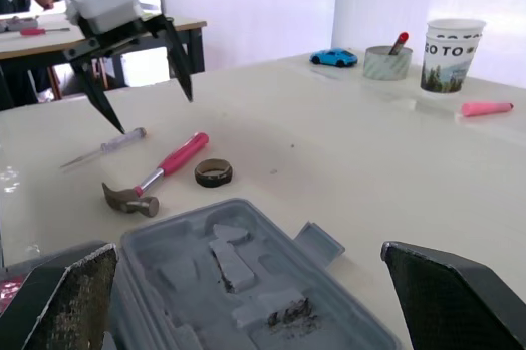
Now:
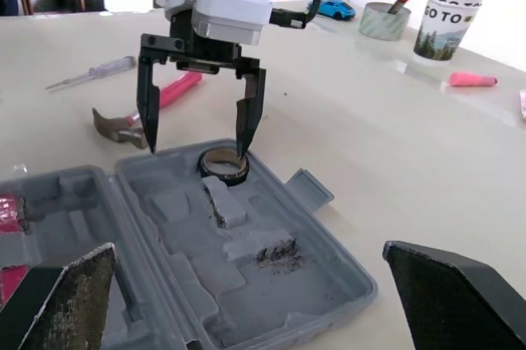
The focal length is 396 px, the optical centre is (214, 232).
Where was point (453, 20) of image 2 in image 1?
[455, 53]
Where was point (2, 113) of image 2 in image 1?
[20, 196]
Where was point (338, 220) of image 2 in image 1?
[356, 270]
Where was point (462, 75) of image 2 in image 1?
[474, 105]
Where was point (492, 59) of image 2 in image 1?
[505, 85]
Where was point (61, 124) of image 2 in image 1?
[74, 201]
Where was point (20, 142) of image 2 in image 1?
[35, 223]
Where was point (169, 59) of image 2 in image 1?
moved
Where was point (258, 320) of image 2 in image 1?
out of view
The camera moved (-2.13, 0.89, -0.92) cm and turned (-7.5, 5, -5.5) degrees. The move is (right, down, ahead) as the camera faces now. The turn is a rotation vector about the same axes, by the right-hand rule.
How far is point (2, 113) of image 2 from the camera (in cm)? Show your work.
In image 1: (20, 196)
Lens distortion: small
Corrected for the turn = (20, 196) rotated by (7.5, -5, 5.5) degrees = (-23, 118)
Disparity in x = -23 - 2 = -25 px
Pixels from centre = -23 - 214 = -237 px
Depth = (focal length * move right - pixels from centre * move ahead) / disparity = (396 * (-2.13) - (-237) * (-0.92)) / (-25) = (-843.48 - 218.04) / (-25) = -1061.52 / (-25) = 42.5 cm
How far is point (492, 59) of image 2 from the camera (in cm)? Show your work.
In image 1: (505, 85)
Lens distortion: small
Corrected for the turn = (505, 85) rotated by (7.5, -5, 5.5) degrees = (483, 61)
Disparity in x = 483 - 492 = -9 px, too small to triangulate
Estimated depth ~ 66.3 cm
